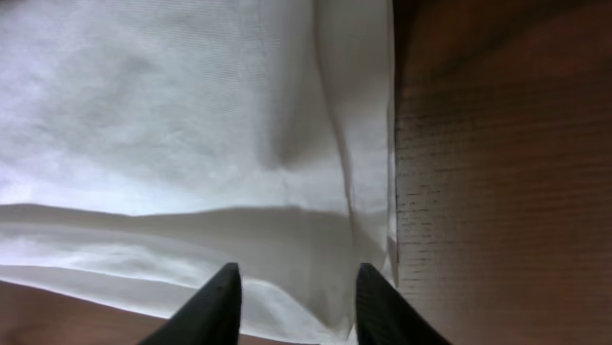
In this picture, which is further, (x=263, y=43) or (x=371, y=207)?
(x=371, y=207)

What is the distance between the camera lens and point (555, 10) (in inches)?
3.44

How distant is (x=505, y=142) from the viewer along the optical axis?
11.3 cm

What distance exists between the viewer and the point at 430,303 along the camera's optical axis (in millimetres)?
174

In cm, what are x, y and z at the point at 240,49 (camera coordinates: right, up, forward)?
(-2.2, 4.0, 10.8)

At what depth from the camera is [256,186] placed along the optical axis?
0.144 metres

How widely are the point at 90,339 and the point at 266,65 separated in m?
0.317

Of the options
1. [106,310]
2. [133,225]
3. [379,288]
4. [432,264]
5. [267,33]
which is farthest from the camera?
[106,310]

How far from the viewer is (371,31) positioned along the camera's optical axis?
0.323 ft

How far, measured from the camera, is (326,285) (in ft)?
0.569

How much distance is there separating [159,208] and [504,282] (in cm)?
16.9

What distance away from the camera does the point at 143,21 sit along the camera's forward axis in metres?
0.106

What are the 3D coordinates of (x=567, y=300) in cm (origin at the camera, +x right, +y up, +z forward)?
(12.0, -5.8, 15.4)

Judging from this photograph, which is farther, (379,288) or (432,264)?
(432,264)

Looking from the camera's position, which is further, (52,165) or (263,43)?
(52,165)

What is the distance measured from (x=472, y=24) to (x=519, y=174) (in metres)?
0.058

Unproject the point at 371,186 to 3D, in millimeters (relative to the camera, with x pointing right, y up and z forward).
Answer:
(26, -6, 135)

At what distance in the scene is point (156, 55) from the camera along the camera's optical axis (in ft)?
0.375

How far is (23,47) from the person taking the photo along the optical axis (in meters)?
0.122

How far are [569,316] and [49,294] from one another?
33.4cm

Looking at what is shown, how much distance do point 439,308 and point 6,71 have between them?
22.5cm

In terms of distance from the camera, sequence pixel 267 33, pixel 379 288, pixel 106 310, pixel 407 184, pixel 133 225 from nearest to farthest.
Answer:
1. pixel 379 288
2. pixel 267 33
3. pixel 407 184
4. pixel 133 225
5. pixel 106 310
